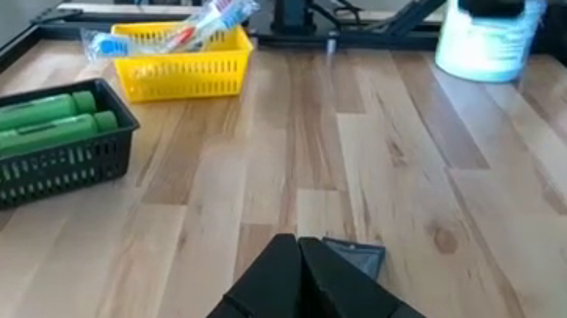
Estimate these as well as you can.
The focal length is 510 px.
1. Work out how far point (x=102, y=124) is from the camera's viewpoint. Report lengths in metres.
0.427 metres
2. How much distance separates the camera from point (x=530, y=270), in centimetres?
36.0 centimetres
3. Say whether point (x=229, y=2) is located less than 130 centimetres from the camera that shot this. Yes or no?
Yes
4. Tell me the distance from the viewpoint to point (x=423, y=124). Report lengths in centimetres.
54.1 centimetres
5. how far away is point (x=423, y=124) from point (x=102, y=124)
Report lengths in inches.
12.7 inches
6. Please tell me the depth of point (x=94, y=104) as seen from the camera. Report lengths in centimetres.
45.6 centimetres
